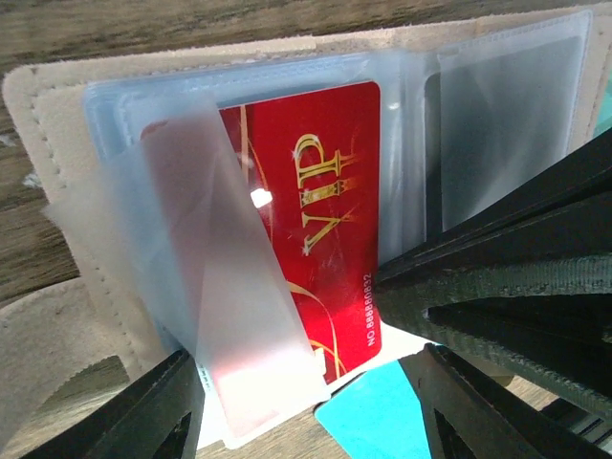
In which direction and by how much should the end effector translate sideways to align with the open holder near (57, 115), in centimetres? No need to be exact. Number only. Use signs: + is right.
-5

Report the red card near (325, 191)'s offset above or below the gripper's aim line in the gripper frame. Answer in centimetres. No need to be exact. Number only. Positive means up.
4

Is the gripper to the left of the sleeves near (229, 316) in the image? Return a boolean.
False

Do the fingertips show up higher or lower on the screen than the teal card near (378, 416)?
Higher

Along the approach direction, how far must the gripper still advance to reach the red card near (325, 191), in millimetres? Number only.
18

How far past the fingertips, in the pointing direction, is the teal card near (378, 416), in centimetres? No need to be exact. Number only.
3

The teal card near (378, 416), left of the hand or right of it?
right

